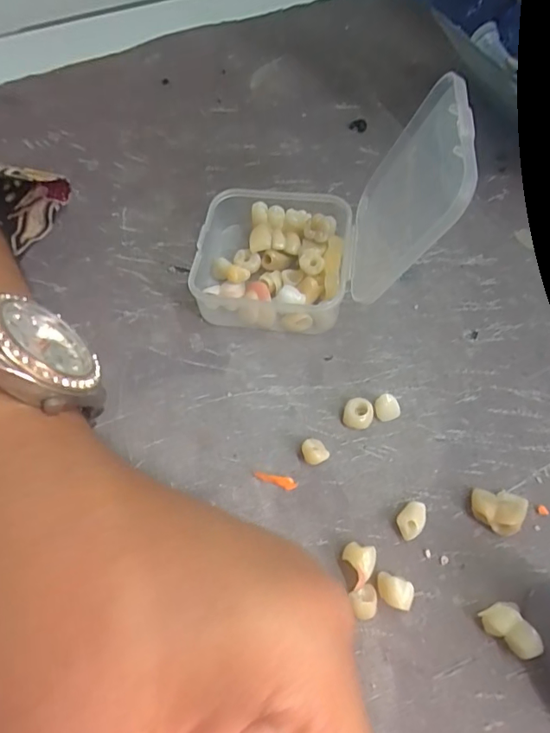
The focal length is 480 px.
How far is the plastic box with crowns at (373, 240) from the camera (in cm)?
16.0
